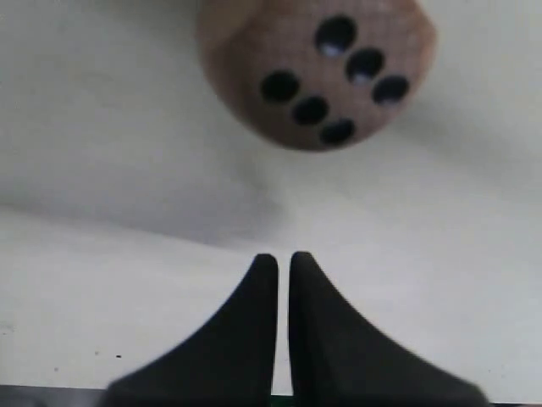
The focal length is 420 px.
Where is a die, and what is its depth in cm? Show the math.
Position in the image: (317, 74)
Endpoints: (206, 75), (425, 75)
Span in the image = 425 − 206 = 219 px
Actual span ≈ 3.2 cm
Depth = focal length × actual span / span in the image = 420 × 3.2 / 219 = 6.1 cm
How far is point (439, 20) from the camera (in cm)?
8.6
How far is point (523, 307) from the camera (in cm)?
21.0
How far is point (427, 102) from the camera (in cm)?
10.2
